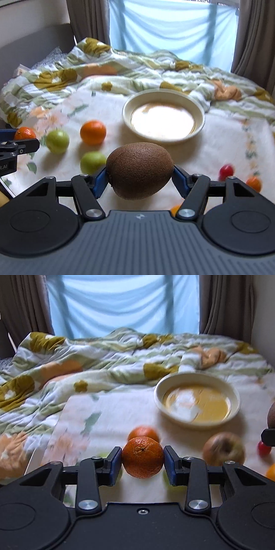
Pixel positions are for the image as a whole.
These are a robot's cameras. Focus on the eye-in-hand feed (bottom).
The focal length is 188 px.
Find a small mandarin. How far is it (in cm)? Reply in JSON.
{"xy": [143, 457], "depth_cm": 13.1}
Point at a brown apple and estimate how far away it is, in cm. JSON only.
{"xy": [224, 451], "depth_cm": 25.5}
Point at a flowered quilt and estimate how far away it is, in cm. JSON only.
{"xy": [43, 389], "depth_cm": 84.6}
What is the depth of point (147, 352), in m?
1.108
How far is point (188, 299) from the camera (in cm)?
136.2
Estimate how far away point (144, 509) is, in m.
0.062
